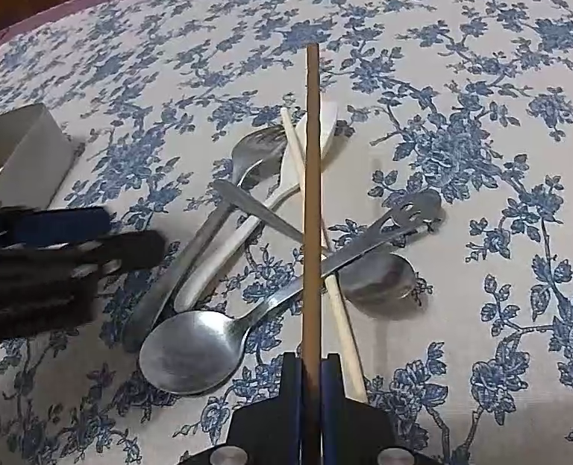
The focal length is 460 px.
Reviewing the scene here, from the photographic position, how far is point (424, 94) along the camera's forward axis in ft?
0.986

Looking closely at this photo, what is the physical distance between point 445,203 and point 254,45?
0.263 meters

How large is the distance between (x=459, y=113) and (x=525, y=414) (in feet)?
0.649

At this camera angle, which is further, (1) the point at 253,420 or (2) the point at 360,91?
(2) the point at 360,91

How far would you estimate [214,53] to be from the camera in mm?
421

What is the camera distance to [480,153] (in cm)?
25.3

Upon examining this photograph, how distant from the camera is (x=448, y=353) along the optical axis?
0.602 ft

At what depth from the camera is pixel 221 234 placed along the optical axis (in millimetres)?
261

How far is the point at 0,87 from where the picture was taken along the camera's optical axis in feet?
1.925

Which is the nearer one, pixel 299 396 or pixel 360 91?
pixel 299 396

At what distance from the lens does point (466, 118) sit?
27.6 cm

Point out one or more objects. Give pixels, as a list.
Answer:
- dark brown chopstick (311, 216)

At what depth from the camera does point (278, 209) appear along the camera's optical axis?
261mm

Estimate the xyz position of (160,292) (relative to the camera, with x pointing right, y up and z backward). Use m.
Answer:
(-0.069, -0.032, -0.242)

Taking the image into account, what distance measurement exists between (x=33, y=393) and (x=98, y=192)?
156 mm

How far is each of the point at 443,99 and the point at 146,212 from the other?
21.2 cm

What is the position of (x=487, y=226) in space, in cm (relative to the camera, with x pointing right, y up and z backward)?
(10.3, 0.4, -22.0)

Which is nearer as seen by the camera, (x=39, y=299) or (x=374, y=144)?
(x=39, y=299)
